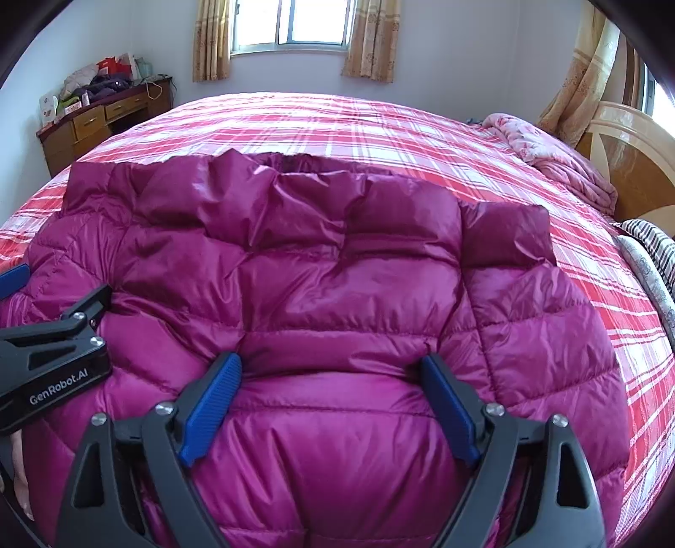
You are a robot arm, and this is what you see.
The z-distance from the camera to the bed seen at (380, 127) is 49 centimeters.
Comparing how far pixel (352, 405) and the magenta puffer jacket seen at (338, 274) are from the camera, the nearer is pixel (352, 405).
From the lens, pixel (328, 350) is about 11 centimeters away.
